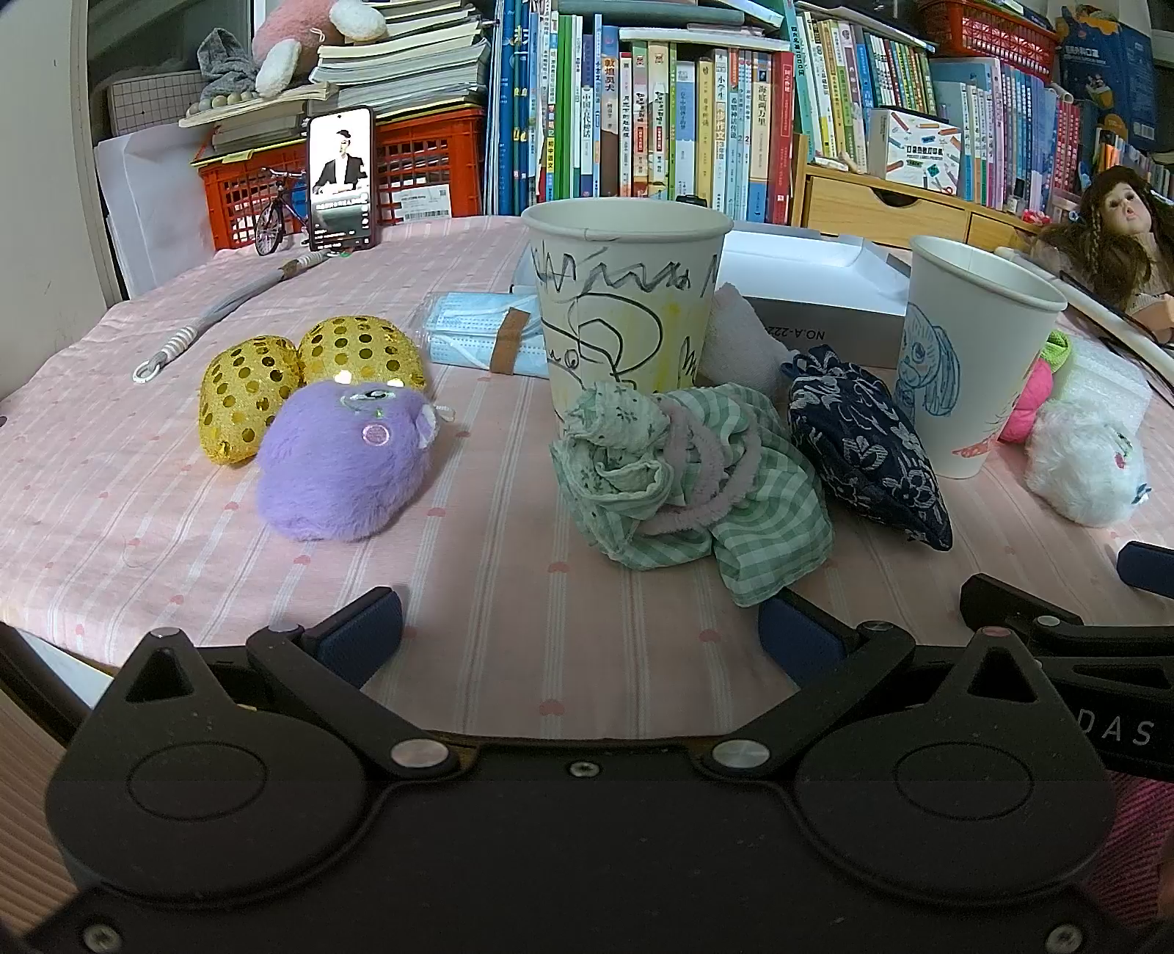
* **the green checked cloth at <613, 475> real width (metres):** 0.056
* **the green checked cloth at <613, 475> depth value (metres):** 0.134
